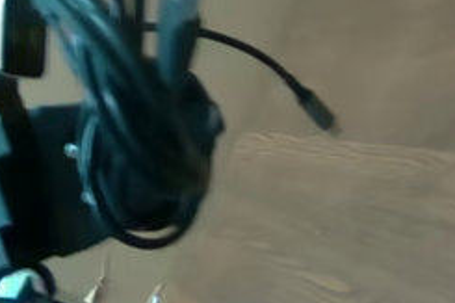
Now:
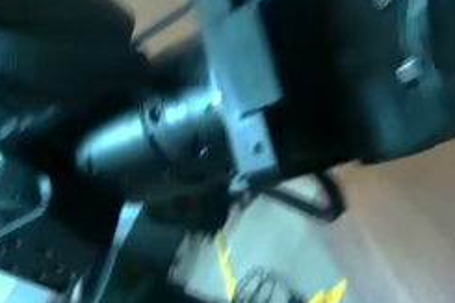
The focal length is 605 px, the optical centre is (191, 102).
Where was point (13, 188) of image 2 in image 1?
moved
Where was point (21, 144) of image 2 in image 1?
moved
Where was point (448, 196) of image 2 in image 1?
out of view
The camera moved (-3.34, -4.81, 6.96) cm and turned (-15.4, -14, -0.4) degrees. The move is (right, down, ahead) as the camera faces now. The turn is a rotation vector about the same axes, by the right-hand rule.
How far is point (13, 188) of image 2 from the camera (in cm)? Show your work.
Match in image 1: it moved, so can't triangulate
Depth ≈ 25.6 cm
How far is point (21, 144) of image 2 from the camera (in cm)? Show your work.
Match in image 1: it moved, so can't triangulate
Depth ≈ 24.6 cm
